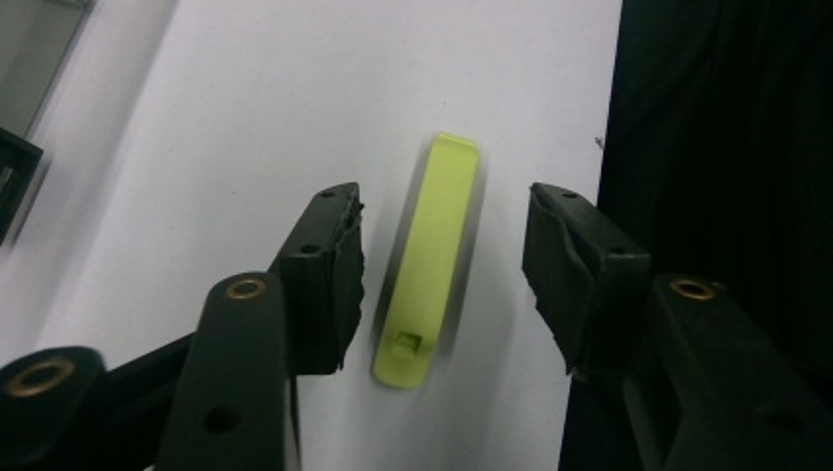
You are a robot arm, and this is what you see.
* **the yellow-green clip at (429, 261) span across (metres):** 0.013
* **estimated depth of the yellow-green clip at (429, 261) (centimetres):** 10.6
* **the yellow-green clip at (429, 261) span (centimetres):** 6.7
